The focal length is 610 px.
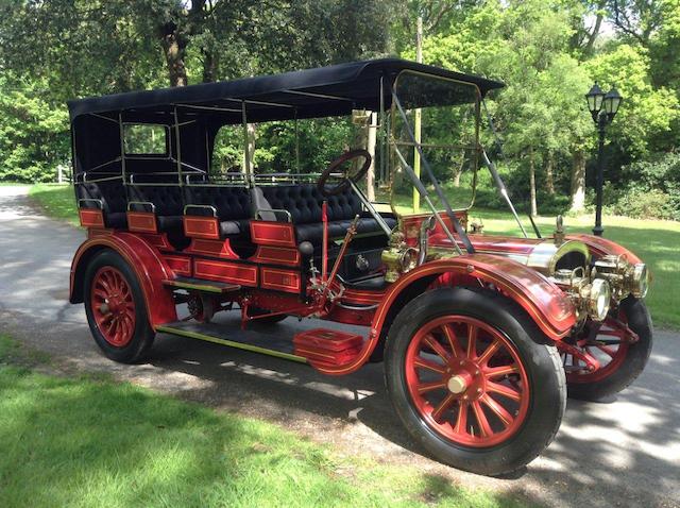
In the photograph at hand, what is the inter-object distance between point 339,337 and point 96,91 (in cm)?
1207

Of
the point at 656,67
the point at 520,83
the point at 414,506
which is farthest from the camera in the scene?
the point at 656,67

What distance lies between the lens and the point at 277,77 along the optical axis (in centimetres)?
405

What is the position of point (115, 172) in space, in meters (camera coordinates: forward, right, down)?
(5.85, -2.16, -0.78)

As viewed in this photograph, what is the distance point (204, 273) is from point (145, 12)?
9.13 meters

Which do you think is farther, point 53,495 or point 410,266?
point 410,266

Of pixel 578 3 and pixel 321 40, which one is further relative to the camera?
pixel 578 3

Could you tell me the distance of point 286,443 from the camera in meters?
3.46

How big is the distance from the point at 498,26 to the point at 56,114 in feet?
77.9

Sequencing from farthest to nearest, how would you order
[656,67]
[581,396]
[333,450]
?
[656,67], [581,396], [333,450]

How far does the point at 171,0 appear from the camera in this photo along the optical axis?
11820 mm

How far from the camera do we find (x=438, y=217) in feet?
11.6

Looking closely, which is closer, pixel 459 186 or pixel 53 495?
pixel 53 495

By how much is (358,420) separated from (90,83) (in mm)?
12305

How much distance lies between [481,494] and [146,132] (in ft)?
24.0

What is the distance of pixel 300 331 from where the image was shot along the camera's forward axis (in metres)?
5.81

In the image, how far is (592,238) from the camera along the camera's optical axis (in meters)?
4.19

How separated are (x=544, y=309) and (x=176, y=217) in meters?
3.38

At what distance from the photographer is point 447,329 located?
10.8ft

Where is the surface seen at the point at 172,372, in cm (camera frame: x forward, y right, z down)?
(479, -131, 93)

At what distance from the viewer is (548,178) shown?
28.7 metres

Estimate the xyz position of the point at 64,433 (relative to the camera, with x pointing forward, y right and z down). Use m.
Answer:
(3.54, -1.60, 1.04)

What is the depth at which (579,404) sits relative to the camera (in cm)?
416
